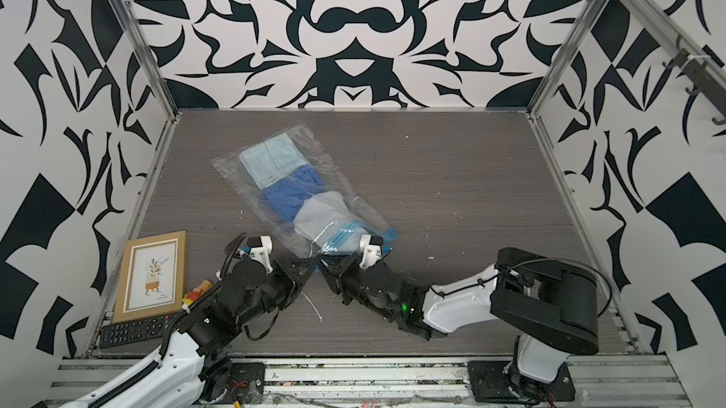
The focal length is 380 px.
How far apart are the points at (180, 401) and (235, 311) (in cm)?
16.0
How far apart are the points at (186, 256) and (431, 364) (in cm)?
59.6
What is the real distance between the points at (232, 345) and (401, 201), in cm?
56.0
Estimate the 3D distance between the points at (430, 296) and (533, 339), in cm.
18.7
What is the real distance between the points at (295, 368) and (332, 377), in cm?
7.8
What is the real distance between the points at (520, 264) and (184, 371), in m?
0.488
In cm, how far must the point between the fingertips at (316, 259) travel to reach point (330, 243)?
4.6
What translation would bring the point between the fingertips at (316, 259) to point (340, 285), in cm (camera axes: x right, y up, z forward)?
5.2, -2.5, -8.8
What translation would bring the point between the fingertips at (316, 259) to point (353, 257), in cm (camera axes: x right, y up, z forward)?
7.7, 2.6, -7.3
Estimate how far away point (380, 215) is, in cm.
96.1
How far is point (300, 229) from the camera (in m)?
0.920
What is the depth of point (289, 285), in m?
0.706
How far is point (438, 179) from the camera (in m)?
1.070
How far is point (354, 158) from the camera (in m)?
1.116
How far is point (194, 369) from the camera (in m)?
0.570
